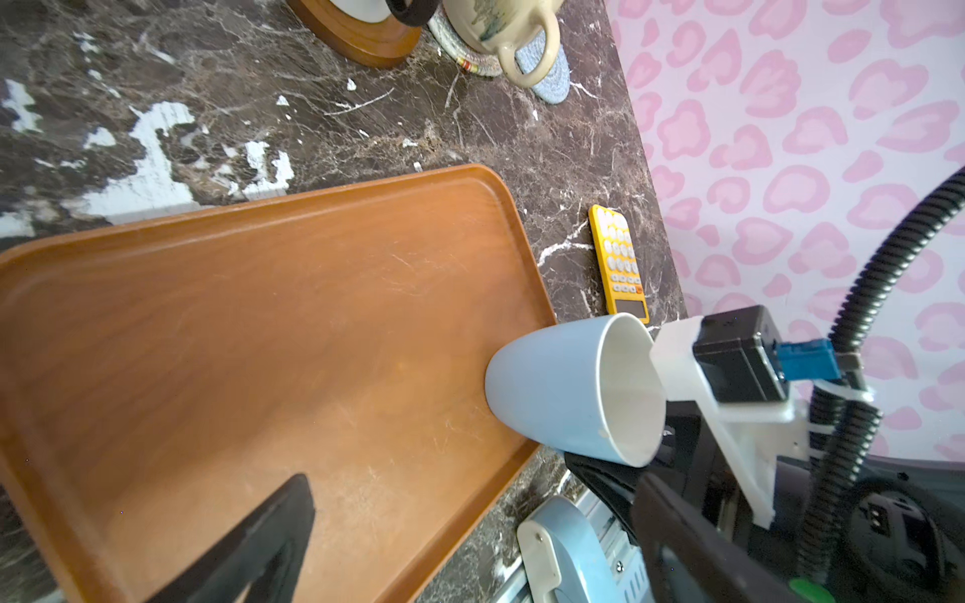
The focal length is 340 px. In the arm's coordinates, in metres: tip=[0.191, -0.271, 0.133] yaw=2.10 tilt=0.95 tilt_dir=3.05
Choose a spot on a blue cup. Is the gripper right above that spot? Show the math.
Blue cup: at (548, 391)
Going straight down, the gripper lands at: (324, 448)
Offset right in the picture ~ 0.108 m
Offset up in the picture ~ 0.027 m
Picture right, in the arm's axes = (cos(yaw), sin(yaw)) = (cos(2.10), sin(2.10)) = (-0.505, 0.863)
Picture up, in the arm's axes = (-sin(yaw), cos(yaw)) = (-0.863, -0.505)
Move = offset right * picture right + offset up * picture up = 0.108 * (-0.505, 0.863) + 0.027 * (-0.863, -0.505) = (-0.078, 0.080) m
Target = tip + move = (0.191, -0.271) + (-0.078, 0.080) = (0.113, -0.191) m
Length of the move = sqrt((-0.078)**2 + 0.080**2) = 0.112 m
Lined up (within 0.02 m)? 0.112 >= 0.02, so no
